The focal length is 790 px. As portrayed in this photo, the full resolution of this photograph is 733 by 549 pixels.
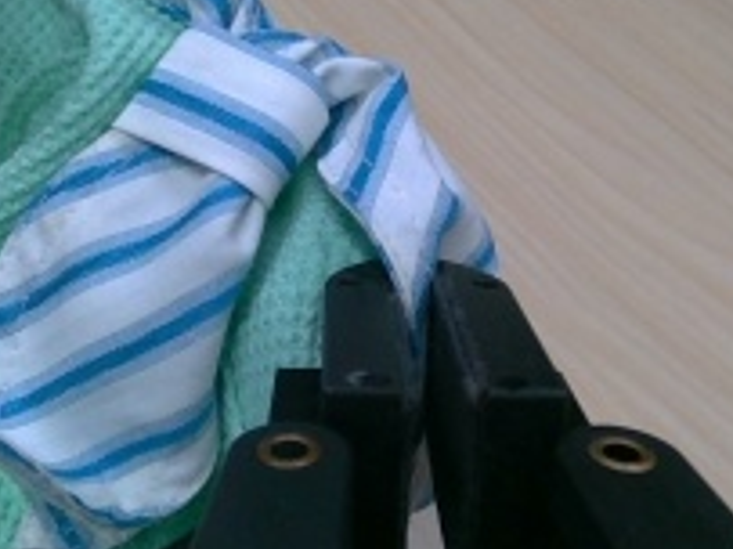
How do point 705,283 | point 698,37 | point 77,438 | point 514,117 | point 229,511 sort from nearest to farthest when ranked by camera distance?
point 229,511
point 77,438
point 705,283
point 514,117
point 698,37

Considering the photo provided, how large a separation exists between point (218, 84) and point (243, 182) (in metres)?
0.013

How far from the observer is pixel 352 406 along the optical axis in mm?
73

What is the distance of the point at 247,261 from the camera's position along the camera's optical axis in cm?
9.3

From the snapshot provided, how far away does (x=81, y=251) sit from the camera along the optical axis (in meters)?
0.091

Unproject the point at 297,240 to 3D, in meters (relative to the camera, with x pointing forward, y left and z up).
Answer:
(0.101, 0.009, 0.004)

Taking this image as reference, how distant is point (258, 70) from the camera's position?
0.095 meters

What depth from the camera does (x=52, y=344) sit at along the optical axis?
9.1 centimetres

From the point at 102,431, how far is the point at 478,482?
4.5 centimetres

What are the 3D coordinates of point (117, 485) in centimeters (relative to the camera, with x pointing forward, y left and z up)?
(9.2, 3.0, -2.5)

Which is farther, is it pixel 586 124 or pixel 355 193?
pixel 586 124

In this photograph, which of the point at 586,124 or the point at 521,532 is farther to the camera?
the point at 586,124

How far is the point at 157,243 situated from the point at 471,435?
0.042 m

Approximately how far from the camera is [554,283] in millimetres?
233

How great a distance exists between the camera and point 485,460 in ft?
0.244

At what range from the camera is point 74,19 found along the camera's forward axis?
0.346 feet

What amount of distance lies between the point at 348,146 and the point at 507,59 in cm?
21.9

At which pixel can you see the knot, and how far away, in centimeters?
[225,106], 9.3 centimeters
